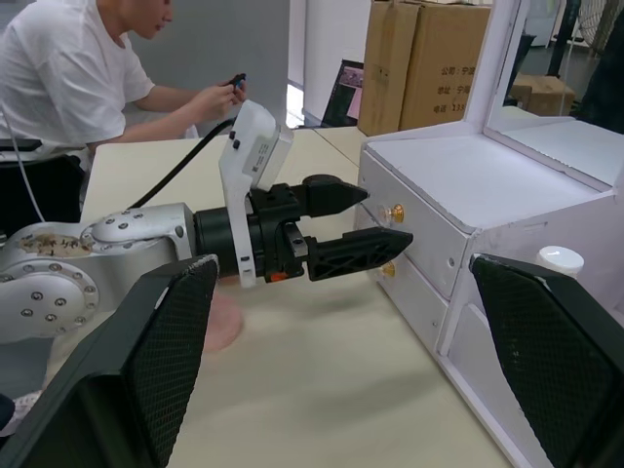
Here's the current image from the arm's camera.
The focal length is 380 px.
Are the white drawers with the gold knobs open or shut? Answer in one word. Shut
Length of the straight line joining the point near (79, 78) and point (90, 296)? about 83.4cm
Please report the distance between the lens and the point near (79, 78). about 84.6cm
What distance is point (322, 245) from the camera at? about 26.4cm
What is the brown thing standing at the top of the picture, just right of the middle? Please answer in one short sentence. It is a cardboard box with writing on its side.
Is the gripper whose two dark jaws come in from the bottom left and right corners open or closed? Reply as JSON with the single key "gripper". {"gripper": "open"}
